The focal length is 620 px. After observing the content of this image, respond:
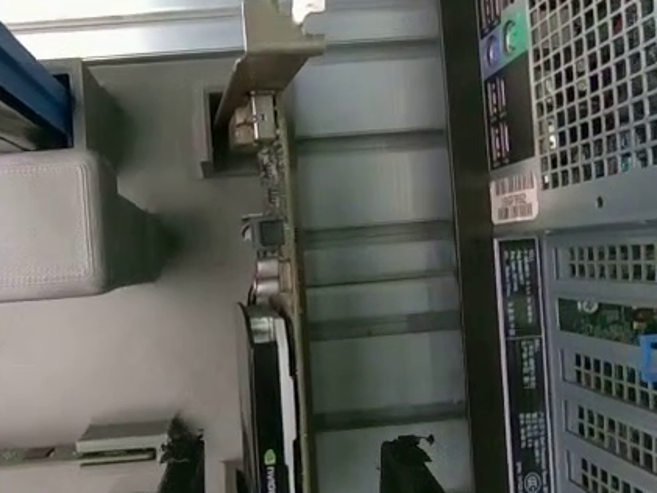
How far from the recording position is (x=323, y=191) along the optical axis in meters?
0.269

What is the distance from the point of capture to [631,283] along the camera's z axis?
202 mm

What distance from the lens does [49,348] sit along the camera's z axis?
9.59 inches

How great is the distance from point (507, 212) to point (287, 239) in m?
0.101

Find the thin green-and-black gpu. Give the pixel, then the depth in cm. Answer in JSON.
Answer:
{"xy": [272, 309], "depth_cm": 18.8}

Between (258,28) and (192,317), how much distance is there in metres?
0.146

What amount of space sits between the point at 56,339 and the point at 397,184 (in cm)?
15.9

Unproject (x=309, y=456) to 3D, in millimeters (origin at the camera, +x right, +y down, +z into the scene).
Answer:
(-8, 91, 264)

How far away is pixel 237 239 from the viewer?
258 millimetres

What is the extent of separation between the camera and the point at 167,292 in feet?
0.830

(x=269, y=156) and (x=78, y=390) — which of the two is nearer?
(x=269, y=156)

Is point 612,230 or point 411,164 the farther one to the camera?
point 411,164

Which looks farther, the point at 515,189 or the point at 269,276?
the point at 515,189

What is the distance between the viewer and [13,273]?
11.0 centimetres

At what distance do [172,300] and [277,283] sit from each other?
0.084m

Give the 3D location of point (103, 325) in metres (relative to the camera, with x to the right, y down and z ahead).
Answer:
(-0.094, 0.033, 0.248)

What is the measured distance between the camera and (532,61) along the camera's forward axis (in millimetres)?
220

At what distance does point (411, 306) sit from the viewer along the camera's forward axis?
0.896 feet
